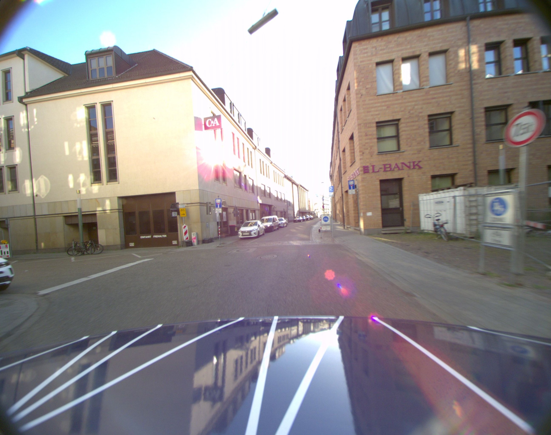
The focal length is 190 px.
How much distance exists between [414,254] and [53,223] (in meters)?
24.6

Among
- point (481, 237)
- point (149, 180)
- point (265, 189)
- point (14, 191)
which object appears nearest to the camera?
point (481, 237)

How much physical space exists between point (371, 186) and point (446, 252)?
20.5ft

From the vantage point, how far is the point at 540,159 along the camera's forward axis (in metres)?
11.1

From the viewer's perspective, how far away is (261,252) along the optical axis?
929cm

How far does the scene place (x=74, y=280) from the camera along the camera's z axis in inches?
276

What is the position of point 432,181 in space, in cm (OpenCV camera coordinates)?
(958, -236, 1189)

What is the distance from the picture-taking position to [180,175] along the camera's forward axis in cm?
1406

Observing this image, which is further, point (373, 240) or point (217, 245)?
point (217, 245)

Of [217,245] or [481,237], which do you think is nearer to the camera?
[481,237]

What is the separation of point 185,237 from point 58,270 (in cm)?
602

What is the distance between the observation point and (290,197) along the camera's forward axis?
5151 centimetres

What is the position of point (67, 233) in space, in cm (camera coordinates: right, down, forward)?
(-1693, 114, 1564)

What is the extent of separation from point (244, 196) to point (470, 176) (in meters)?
19.4

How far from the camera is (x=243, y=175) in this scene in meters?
23.4

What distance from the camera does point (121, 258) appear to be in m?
11.2

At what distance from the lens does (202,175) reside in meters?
14.6

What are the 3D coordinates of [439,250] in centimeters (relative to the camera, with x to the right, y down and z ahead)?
(649, 121, 773)

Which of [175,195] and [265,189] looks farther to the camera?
[265,189]

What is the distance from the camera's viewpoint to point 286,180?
48089 mm

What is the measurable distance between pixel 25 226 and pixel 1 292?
1615cm

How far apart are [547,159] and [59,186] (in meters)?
33.0

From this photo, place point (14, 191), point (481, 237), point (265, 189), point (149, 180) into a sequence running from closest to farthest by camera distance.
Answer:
1. point (481, 237)
2. point (149, 180)
3. point (14, 191)
4. point (265, 189)
